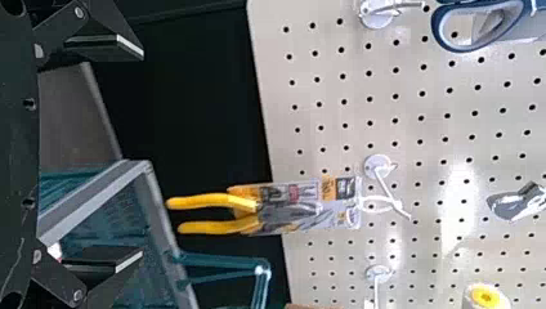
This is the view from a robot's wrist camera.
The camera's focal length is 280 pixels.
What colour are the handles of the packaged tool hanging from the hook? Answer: Yellow
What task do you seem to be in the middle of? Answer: I seem to be hanging items on a pegboard or taking them off it.
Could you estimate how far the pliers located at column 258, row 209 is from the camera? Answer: About 29.5cm
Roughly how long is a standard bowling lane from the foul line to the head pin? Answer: About 18 metres (60 feet)
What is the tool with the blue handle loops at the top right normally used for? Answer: Cutting things like paper
